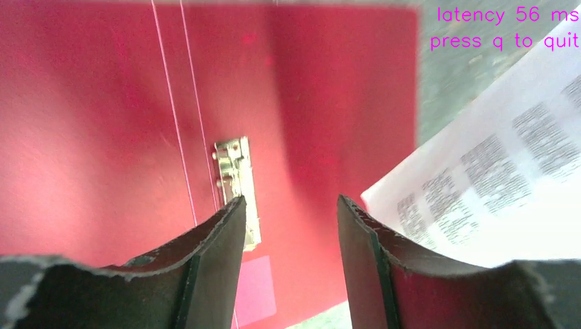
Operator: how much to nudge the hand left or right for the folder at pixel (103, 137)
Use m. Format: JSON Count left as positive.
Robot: {"left_m": 0.135}
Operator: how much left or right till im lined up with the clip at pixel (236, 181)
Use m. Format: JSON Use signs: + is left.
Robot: {"left_m": 0.050}
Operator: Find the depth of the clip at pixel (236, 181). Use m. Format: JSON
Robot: {"answer_m": 0.261}
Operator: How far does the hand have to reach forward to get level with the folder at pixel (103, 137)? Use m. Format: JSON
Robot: {"answer_m": 0.069}
